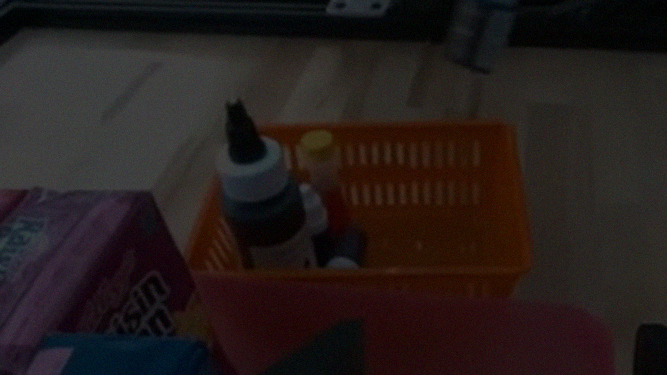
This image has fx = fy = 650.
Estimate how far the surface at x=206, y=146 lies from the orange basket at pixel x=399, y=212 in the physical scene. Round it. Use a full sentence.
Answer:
The orange basket at pixel x=399, y=212 and the surface at x=206, y=146 are 15 cm apart.
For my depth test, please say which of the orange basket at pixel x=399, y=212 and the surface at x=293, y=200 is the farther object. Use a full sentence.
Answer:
Comparing how far the orange basket at pixel x=399, y=212 and the surface at x=293, y=200 are from the camera, the farther is the orange basket at pixel x=399, y=212.
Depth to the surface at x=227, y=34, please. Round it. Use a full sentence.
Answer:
Measured from the camera, the surface at x=227, y=34 is 58 cm away.
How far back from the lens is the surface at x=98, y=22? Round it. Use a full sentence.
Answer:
The distance between the lens and the surface at x=98, y=22 is 61 cm.
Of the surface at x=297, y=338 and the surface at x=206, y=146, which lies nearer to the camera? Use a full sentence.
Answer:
Of the surface at x=297, y=338 and the surface at x=206, y=146, the shallower in depth is the surface at x=297, y=338.
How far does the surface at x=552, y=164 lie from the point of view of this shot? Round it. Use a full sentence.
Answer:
The image puts the surface at x=552, y=164 at a depth of 40 cm.
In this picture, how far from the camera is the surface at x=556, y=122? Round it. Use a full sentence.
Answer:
The surface at x=556, y=122 lies at roughly 43 cm from the camera.
